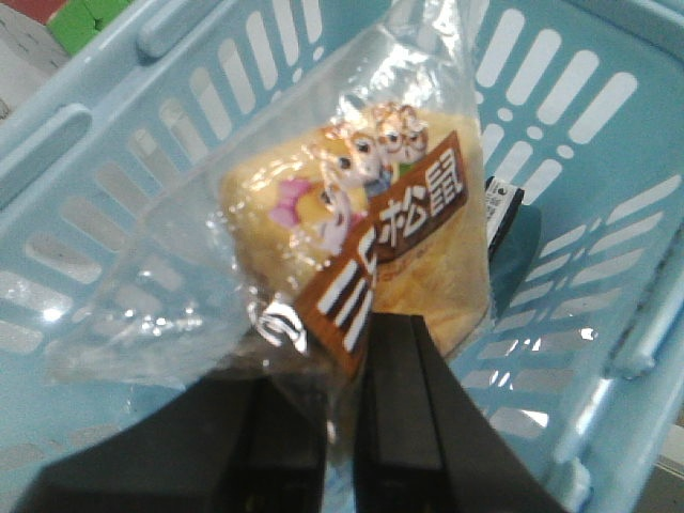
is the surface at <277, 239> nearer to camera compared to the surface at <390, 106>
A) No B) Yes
B
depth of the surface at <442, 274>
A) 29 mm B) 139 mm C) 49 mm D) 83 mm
B
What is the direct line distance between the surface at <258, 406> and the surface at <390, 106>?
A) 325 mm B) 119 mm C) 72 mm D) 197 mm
C
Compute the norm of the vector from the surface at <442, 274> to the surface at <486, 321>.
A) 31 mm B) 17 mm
A
